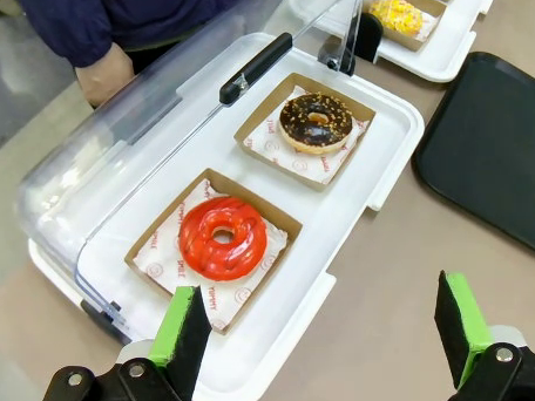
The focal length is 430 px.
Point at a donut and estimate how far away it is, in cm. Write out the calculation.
Position in the image: (219, 260)
Edge pixels: (184, 258), (261, 219)
Size in the image = sqrt((261 - 184)^2 + (258 - 219)^2) = 86 px
Actual size: about 8.9 cm
Depth = focal length * actual size / size in the image = 430 * 8.9 / 86 = 44.5 cm
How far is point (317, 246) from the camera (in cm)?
46.1
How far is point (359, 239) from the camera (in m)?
0.48
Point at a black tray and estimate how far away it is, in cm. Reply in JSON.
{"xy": [503, 147], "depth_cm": 58.5}
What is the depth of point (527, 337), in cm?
41.8
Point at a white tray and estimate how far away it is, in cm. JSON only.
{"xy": [243, 360], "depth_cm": 38.1}
